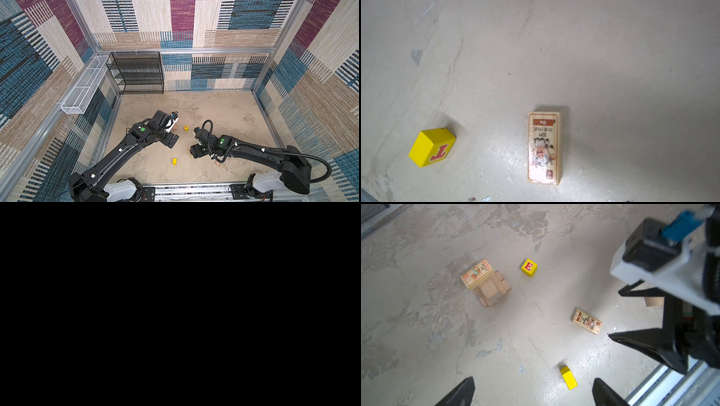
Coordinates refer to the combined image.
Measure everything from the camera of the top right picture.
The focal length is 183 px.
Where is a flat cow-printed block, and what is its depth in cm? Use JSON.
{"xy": [544, 148], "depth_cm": 16.1}
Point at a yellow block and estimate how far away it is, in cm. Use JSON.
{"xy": [432, 148], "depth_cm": 17.0}
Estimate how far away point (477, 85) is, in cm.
19.0
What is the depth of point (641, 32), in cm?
15.3
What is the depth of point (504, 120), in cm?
18.4
